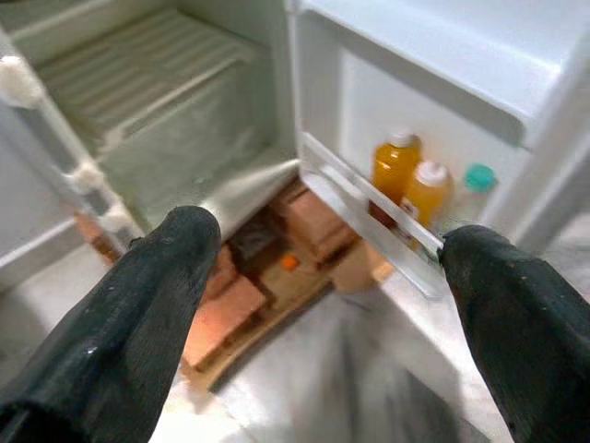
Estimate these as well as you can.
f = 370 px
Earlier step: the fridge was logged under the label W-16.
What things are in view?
An open fridge, bottles in its door, reddish bricks, a wooden base, a pale floor and two dark gripper fingers.
Between the green-capped bottle near x=477, y=177 and point x=347, y=315, how much farther out is the latter? Tell me briefly.
17.7 inches.
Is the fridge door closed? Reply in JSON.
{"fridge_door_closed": false, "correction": "The fridge door is open."}
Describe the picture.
Two dark gripper fingers reach toward an open fridge with bottles in the door rack and reddish bricks on a wooden base beneath it.
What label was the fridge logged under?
The fridge was logged under the label W-16.
